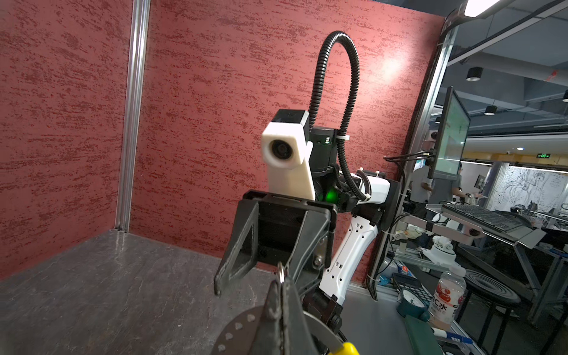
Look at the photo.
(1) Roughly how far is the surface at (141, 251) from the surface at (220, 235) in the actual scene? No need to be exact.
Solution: About 27 cm.
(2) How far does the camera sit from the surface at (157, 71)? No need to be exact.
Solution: About 73 cm.
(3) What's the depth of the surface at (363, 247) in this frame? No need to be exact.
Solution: About 48 cm.
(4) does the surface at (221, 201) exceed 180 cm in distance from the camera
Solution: Nope.
